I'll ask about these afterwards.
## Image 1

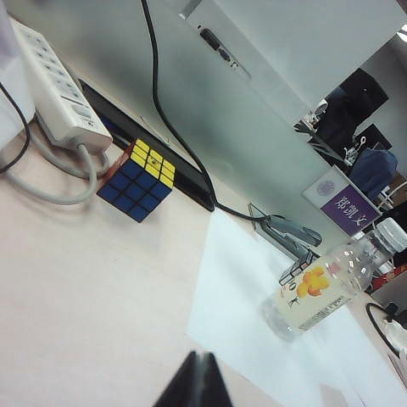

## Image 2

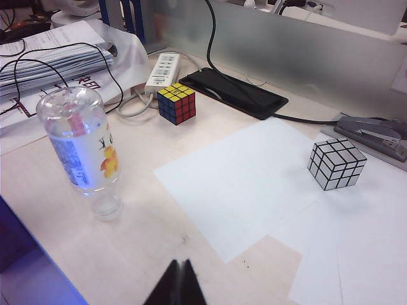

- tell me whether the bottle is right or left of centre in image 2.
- left
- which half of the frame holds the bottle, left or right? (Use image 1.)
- right
